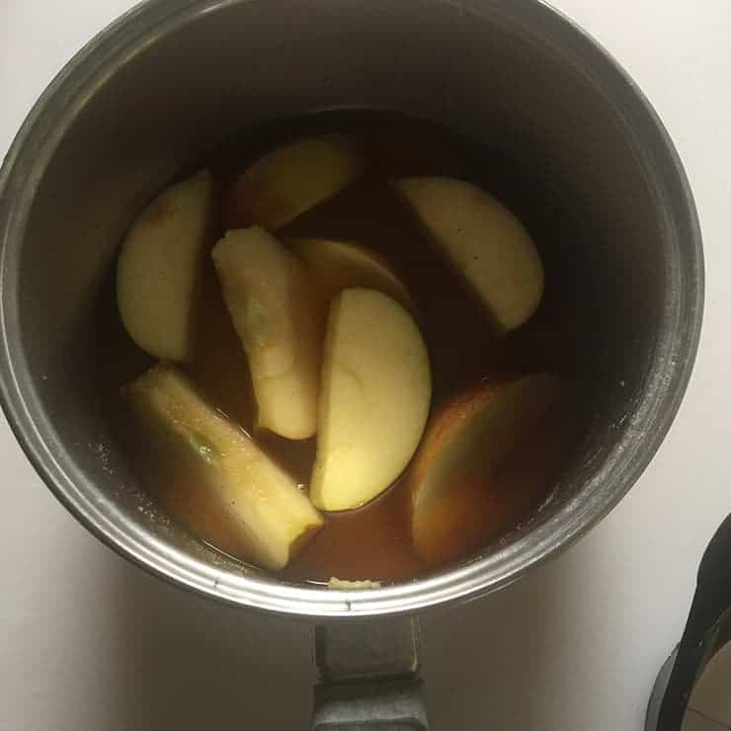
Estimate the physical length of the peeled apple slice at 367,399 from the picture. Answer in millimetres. Looks like 66mm.
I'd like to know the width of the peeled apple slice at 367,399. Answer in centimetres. 3.3cm, roughly.
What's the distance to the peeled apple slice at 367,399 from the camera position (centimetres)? 48.1cm, roughly.
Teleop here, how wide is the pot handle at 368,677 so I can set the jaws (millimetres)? 29mm, roughly.
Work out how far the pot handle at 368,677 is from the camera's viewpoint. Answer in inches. 16.3in.
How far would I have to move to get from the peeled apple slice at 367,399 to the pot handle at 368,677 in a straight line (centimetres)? 9.8cm or so.
